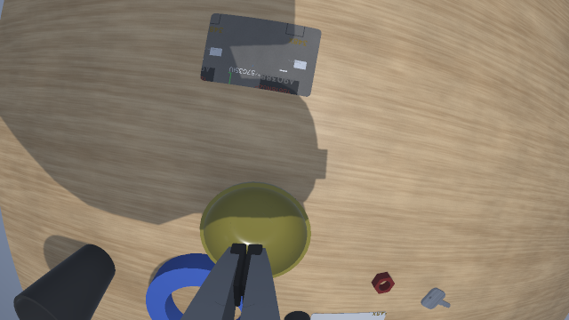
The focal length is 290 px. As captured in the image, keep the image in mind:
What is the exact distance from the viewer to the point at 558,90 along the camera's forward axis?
0.222 m

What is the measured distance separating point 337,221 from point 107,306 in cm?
27.8

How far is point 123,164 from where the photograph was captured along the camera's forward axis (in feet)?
0.726

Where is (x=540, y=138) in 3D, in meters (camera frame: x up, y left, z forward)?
(0.025, -0.293, 0.235)

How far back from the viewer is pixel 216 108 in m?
0.215

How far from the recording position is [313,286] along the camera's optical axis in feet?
0.848

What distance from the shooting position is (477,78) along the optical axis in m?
0.217

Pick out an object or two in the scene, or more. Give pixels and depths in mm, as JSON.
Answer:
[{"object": "bowl", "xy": [257, 224], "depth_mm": 235}, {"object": "cup", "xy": [68, 288], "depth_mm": 170}, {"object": "card", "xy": [260, 54], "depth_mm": 206}, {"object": "nut", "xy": [384, 285], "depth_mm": 259}, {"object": "key", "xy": [435, 299], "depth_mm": 271}]

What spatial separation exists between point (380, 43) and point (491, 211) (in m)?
0.213

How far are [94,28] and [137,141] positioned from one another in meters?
0.109

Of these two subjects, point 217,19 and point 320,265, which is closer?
point 217,19

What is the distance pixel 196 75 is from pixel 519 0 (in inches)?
13.14

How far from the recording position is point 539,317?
320 mm

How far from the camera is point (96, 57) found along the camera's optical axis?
0.198 metres

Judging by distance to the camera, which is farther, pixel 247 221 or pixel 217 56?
pixel 247 221

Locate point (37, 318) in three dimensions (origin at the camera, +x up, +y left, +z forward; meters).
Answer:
(-0.141, 0.219, 0.159)

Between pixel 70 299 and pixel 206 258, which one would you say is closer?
pixel 70 299

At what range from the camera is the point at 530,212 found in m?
0.257
